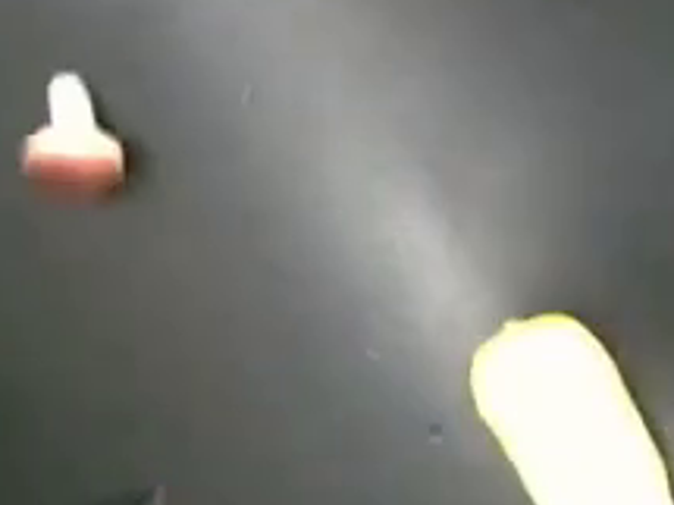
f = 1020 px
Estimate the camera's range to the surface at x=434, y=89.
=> 31.9 cm.
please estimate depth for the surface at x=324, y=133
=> 33.0 cm.
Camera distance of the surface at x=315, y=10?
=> 33.0 cm.
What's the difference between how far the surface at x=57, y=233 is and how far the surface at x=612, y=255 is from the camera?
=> 5.7 cm.
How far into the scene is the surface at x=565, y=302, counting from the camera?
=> 30.7 cm.
